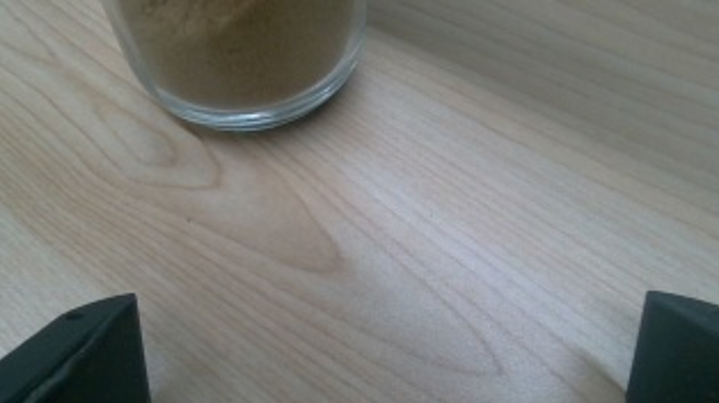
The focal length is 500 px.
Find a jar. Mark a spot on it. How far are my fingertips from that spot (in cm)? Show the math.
Where the fingertips would meet: pixel (377, 303), depth ≈ 11.2 cm
Jar: pixel (239, 62), depth ≈ 12.9 cm
Ahead = object depth - fingertip depth = 12.9 - 11.2 = 1.7 cm
Right of the fingertips ≈ -3.5 cm
Down from the fingertips ≈ -6.2 cm
Total distance = √(ahead² + right² + down²) = √(1.7² + (-3.5)² + (-6.2)²) = 7.3 cm
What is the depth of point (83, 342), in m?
0.073
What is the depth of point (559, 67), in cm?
17.1
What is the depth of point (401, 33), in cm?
17.8
